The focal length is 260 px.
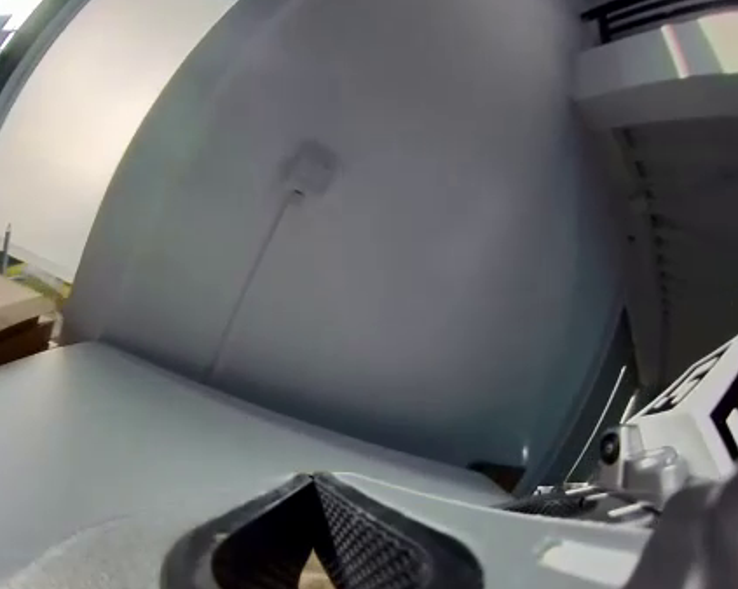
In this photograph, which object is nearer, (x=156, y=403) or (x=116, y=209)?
(x=156, y=403)

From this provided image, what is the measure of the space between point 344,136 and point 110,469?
74.2 centimetres

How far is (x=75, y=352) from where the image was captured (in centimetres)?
28.0

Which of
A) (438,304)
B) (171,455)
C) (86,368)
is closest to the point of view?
(171,455)

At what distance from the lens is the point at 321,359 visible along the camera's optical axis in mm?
608

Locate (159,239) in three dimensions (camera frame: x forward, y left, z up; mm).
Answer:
(436, 413, 132)

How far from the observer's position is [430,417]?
79.9cm

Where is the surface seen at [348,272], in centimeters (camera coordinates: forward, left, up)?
(62.9, 4.8, 5.2)

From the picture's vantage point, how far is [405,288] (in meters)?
0.71

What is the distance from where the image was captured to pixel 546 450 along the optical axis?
1.37 metres

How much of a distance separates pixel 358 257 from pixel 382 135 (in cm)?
31.9

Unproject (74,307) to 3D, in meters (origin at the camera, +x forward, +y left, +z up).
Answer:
(0.331, 0.581, 0.007)

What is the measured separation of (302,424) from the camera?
1.687 feet

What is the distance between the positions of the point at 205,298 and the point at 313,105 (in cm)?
50.7

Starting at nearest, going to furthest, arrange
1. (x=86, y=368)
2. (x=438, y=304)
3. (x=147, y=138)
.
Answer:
(x=86, y=368)
(x=147, y=138)
(x=438, y=304)

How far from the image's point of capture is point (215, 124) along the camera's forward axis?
47.1 centimetres

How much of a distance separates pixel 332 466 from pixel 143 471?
1.040ft

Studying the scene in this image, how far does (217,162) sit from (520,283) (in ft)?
3.26

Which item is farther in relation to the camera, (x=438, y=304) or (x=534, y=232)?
(x=534, y=232)

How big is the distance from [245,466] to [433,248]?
67.3 centimetres

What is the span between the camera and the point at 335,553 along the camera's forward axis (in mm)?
65

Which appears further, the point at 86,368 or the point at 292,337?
the point at 292,337

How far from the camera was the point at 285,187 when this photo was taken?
0.55 m
